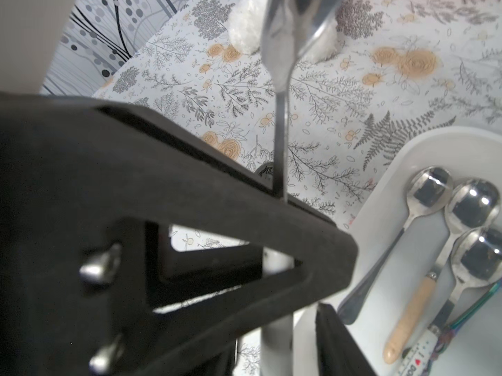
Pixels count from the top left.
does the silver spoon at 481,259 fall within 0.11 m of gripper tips No
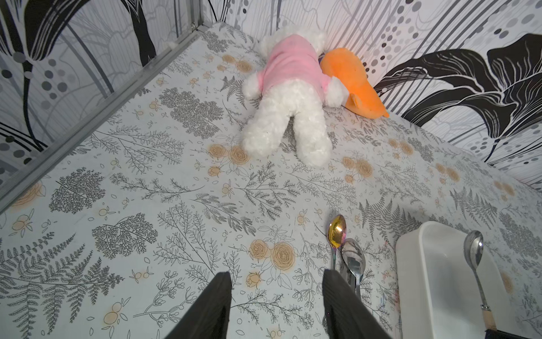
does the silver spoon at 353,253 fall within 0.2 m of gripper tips No
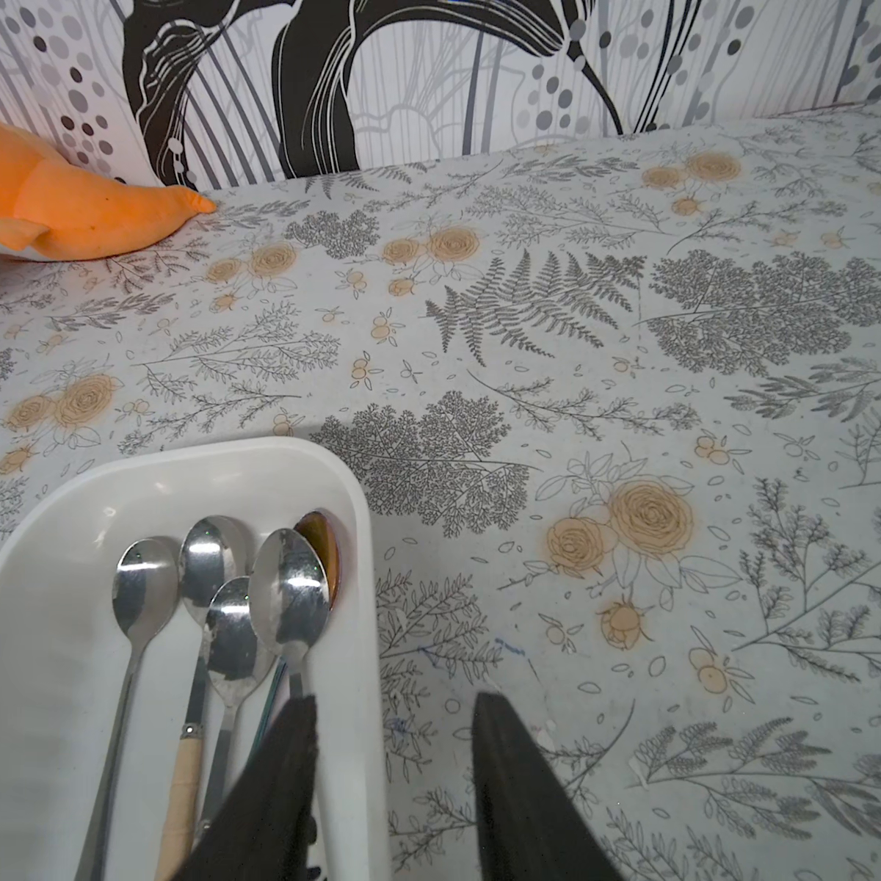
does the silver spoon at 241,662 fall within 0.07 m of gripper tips No
